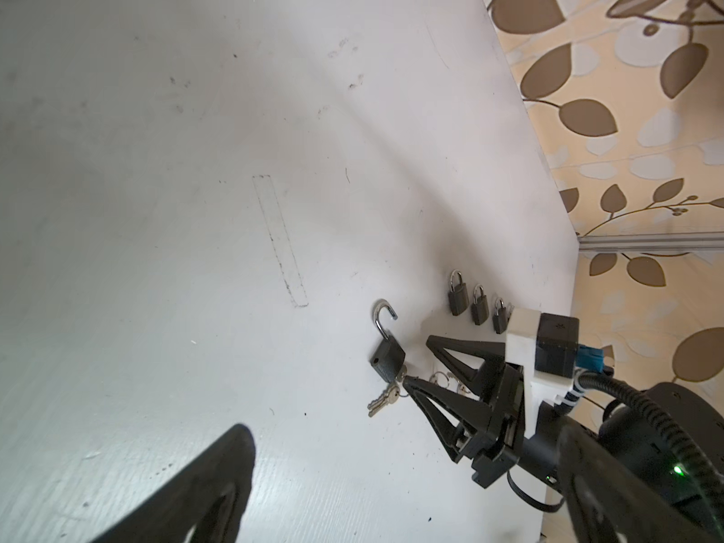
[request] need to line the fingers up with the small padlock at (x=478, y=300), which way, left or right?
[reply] Right
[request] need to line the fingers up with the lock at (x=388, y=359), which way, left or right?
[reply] Left
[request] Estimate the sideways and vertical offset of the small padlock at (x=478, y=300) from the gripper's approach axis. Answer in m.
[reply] 0.104 meters to the right; 0.137 meters down
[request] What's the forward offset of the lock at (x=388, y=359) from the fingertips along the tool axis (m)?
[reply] 0.158 meters
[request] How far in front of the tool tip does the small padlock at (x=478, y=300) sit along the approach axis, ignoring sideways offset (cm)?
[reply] 29.8 centimeters
